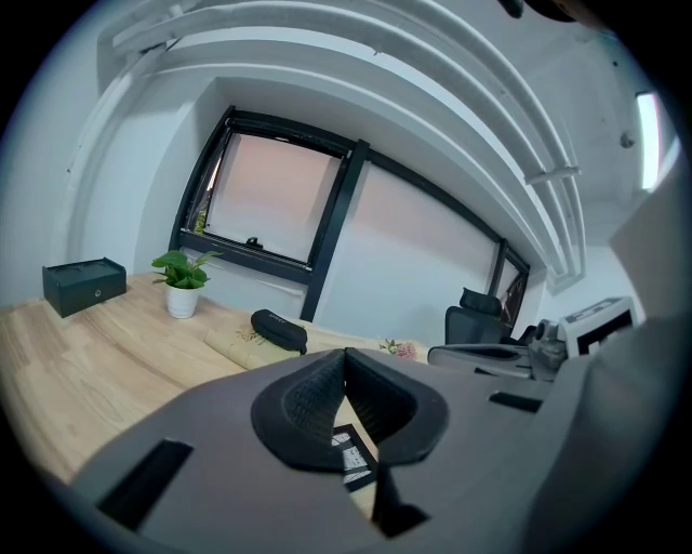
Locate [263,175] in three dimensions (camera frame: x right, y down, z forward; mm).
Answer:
(-517, -621, 874)

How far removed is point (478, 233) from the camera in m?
1.26

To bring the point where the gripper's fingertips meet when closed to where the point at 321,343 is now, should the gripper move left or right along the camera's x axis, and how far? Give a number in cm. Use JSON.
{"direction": "left", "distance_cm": 8.8}

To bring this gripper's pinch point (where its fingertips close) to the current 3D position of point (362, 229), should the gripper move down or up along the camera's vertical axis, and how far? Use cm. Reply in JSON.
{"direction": "up", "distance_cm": 33.5}

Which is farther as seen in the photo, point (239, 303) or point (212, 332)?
point (239, 303)

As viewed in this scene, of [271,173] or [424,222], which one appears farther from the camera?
[424,222]

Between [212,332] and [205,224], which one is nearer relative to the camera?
[212,332]

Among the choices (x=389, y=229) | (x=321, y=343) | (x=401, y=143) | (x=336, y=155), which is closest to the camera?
(x=321, y=343)

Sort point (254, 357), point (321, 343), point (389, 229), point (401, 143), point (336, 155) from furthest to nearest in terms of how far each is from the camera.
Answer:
point (389, 229) → point (336, 155) → point (401, 143) → point (321, 343) → point (254, 357)

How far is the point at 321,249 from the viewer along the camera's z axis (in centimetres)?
86.8

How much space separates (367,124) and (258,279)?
106.0 centimetres

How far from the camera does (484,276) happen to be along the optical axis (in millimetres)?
1362

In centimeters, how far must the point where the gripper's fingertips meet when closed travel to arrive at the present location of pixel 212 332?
37.9

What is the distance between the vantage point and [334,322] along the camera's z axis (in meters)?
1.06

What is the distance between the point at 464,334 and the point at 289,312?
3.780 ft

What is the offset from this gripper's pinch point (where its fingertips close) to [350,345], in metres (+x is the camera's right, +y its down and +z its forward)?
(0.013, 0.213, 0.464)

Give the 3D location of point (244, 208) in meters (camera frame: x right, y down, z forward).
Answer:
(-0.637, -0.418, 0.899)

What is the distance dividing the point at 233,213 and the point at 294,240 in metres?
0.45

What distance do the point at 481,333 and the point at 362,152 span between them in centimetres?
146.8

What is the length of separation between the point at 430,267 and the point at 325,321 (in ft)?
2.89

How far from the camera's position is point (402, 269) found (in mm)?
1119

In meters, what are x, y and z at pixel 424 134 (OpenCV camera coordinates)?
(0.421, -0.743, 0.659)

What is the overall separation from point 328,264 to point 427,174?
3.012ft

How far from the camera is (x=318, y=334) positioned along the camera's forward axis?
58.3cm

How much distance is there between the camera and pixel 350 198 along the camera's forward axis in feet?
2.87

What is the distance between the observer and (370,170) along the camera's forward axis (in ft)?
3.18

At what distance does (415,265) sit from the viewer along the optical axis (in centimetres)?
114.0
